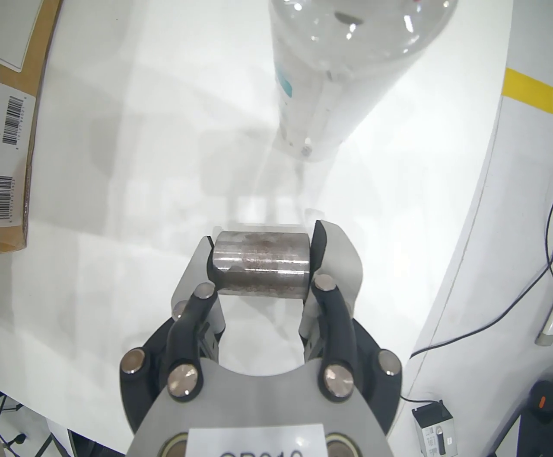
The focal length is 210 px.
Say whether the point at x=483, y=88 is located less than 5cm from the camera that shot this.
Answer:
nope
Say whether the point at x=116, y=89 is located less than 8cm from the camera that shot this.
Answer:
nope
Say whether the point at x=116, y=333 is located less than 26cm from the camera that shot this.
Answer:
yep
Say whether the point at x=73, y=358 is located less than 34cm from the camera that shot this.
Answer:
yep
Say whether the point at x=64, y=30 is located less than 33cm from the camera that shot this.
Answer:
yep
